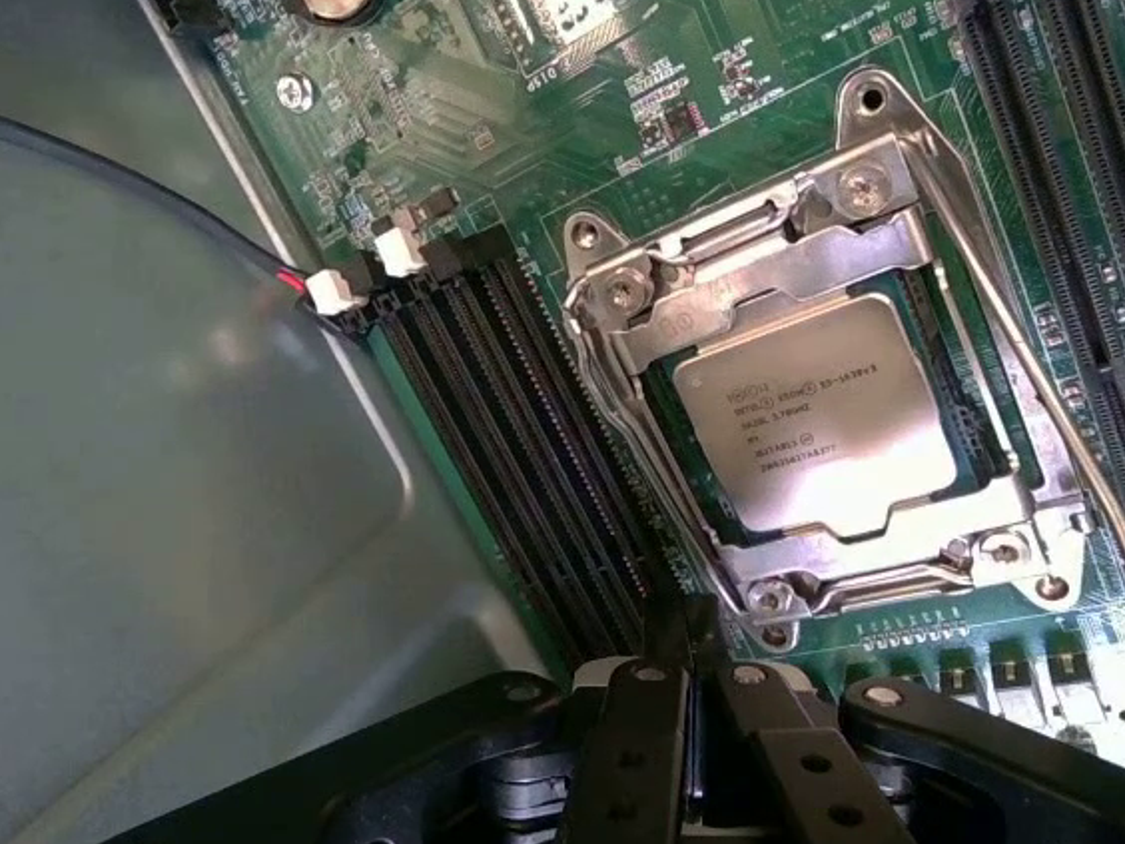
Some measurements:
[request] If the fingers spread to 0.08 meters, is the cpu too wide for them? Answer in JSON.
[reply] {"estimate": false}
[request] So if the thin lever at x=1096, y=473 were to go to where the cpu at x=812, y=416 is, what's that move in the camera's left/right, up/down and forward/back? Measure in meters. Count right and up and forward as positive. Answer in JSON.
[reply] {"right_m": -0.047, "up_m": 0.010, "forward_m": 0.009}
